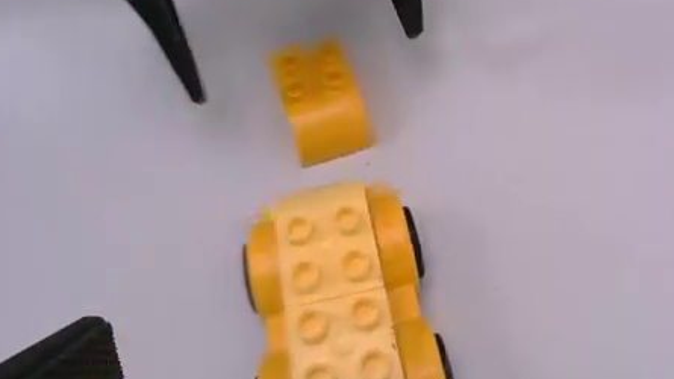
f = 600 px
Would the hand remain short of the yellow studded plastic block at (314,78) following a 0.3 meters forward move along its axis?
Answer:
No
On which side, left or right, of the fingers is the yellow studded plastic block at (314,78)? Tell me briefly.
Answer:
The yellow studded plastic block at (314,78) lies to the gripper's left.
